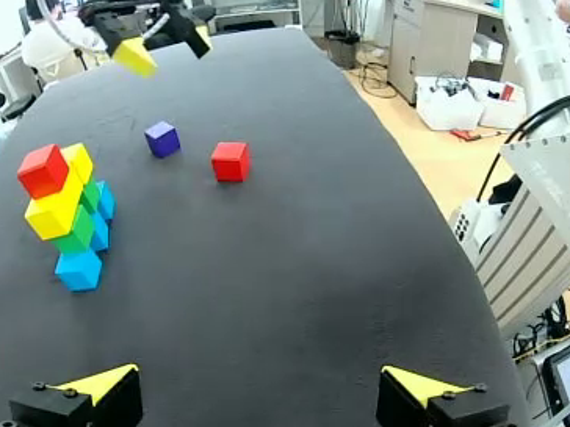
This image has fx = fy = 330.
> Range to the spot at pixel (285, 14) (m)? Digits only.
2.581
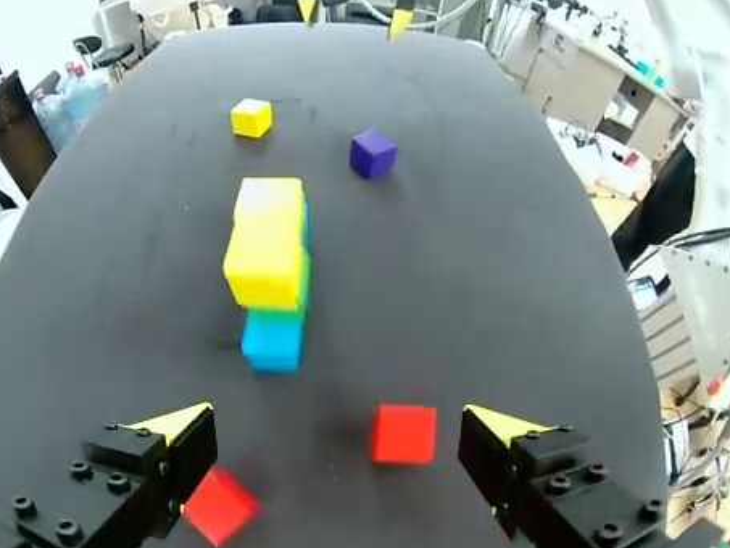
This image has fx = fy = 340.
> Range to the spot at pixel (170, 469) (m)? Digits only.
0.064
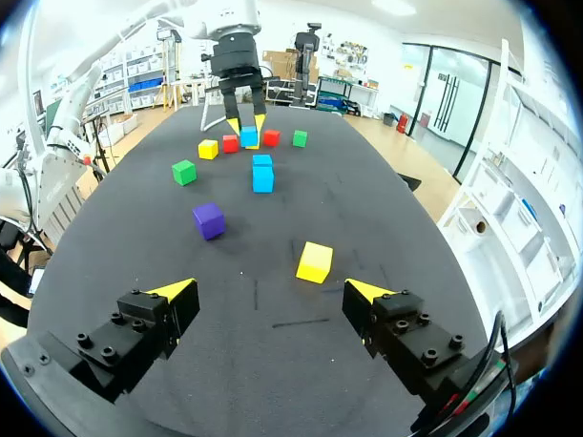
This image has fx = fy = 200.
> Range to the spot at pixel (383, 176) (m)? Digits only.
0.418
